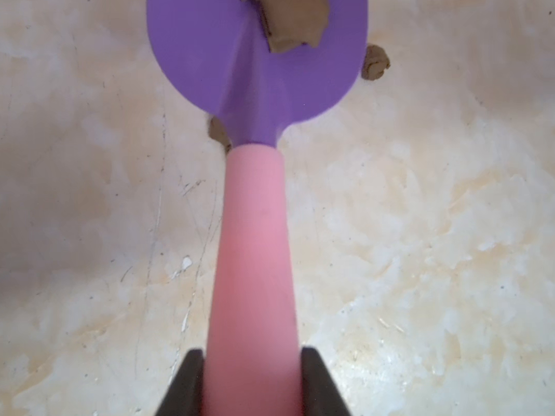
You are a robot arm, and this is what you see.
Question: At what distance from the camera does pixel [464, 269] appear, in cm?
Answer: 27.4 centimeters.

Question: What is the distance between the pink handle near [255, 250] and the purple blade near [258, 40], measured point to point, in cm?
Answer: 6.3 centimeters.

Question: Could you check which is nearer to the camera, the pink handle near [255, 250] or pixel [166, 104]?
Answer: The pink handle near [255, 250].

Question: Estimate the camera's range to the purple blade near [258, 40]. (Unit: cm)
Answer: 10.7 centimeters.

